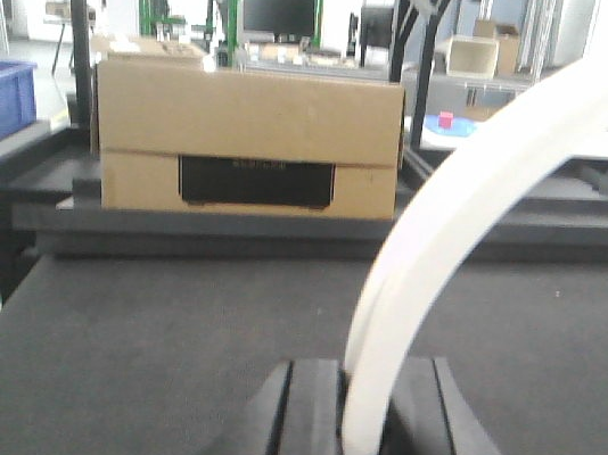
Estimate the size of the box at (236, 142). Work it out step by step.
Physical span ≈ 44.6 cm
Edges: (100, 133), (399, 153)
Span in the image = sqrt((399 - 100)^2 + (153 - 133)^2) = 300 px
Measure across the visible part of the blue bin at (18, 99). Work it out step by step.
Physical span ≈ 18.2 cm
Edges: (18, 61), (18, 130)
Span in the image = 130 - 61 = 69 px
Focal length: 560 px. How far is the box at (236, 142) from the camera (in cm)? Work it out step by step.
Distance from the camera = focal length * physical span / span in the image = 560 * 44.6 / 300 = 83.3 cm
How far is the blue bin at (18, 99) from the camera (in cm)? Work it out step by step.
Distance from the camera = focal length * physical span / span in the image = 560 * 18.2 / 69 = 147.7 cm
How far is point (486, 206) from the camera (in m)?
0.08
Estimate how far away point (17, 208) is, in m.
0.80
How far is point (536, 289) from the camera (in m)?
0.91
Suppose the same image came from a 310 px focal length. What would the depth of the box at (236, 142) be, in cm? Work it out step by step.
Distance from the camera = focal length * physical span / span in the image = 310 * 44.6 / 300 = 46.1 cm
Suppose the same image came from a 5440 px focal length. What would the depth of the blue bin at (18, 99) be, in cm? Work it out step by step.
Distance from the camera = focal length * physical span / span in the image = 5440 * 18.2 / 69 = 1434.9 cm
